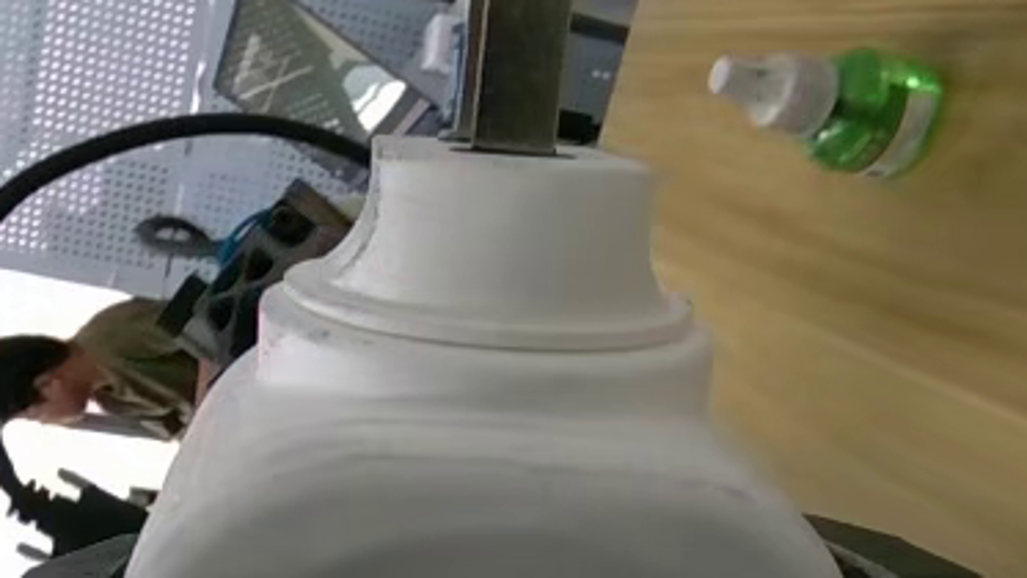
- A card covers exactly one half of the image, right or left. Which half must it be if the white cap located at (786,89) is showing?
- Left
- If only the right half of the picture were kept, would the white cap located at (786,89) be cropped out?
- No
